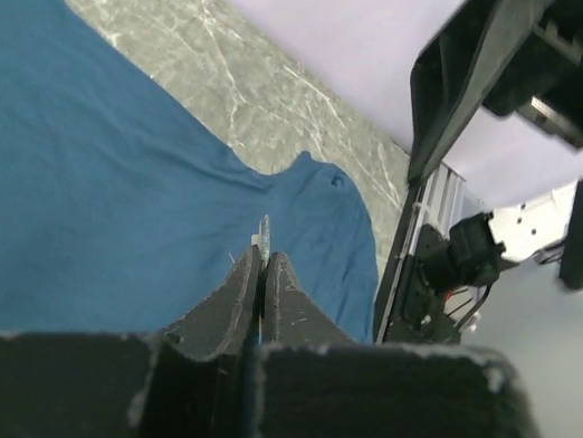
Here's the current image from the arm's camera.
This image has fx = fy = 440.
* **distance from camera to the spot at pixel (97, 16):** 590 millimeters
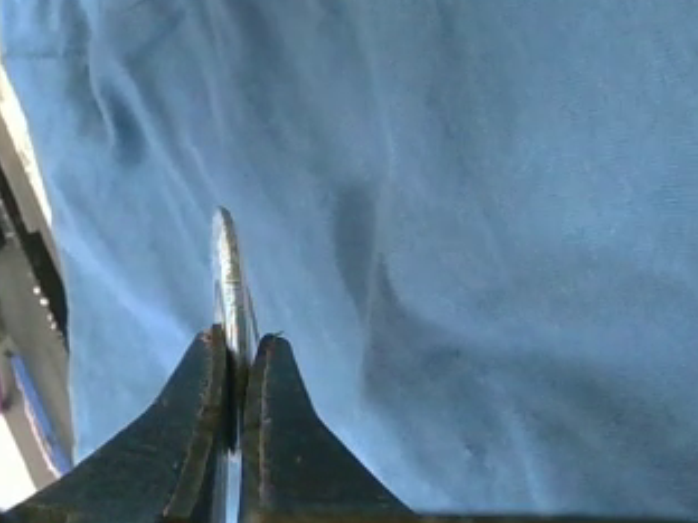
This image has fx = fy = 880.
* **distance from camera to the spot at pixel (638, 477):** 142 millimeters
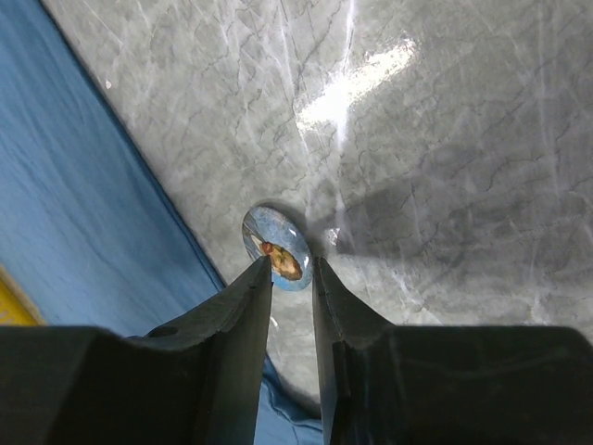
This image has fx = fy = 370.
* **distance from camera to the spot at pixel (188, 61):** 147 millimeters
